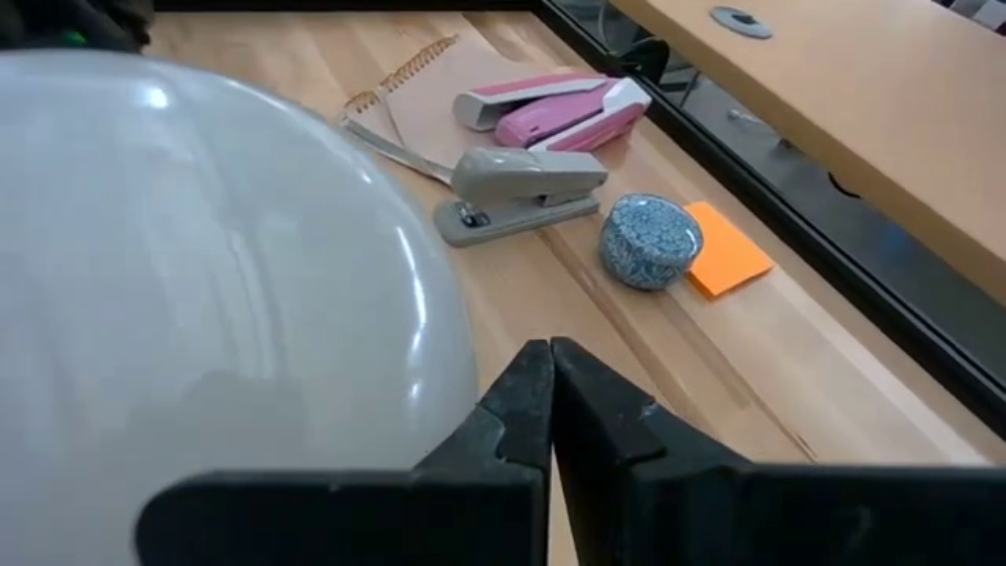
Question: Toward the spiral notepad at x=396, y=117, how far does the grey stapler at x=522, y=189 need to go in each camera direction: left/right, up/down, forward/back?
Answer: Left by 9.0 centimeters, up by 6.4 centimeters and forward by 5.7 centimeters.

Question: In terms of the image's left and right, which way does the orange sticky note go to reach the pink stapler at x=554, y=112?
Answer: Left.

Question: Quick one: in the image, is the orange sticky note down or up from the pink stapler at x=554, y=112?
Answer: Down.

